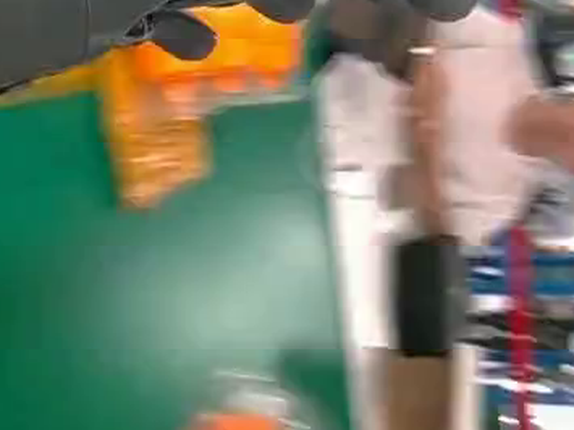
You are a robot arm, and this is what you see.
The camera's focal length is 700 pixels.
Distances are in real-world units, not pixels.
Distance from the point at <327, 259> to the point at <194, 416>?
12.7 inches
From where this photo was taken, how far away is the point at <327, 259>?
33.7 inches
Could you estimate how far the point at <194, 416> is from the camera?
22.9 inches
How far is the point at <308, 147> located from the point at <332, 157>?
2.6 inches
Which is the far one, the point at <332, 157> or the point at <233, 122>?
The point at <332, 157>
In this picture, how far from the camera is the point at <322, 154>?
33.4 inches
